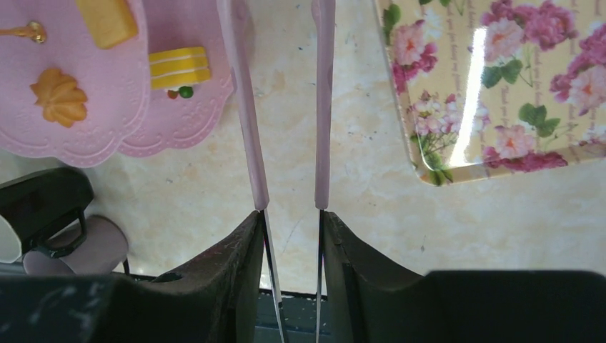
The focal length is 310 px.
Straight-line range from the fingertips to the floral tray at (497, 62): 22.3 centimeters.
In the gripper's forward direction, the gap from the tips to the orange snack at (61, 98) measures 11.6 centimeters.
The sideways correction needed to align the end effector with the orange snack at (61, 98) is 18.1 centimeters to the left.
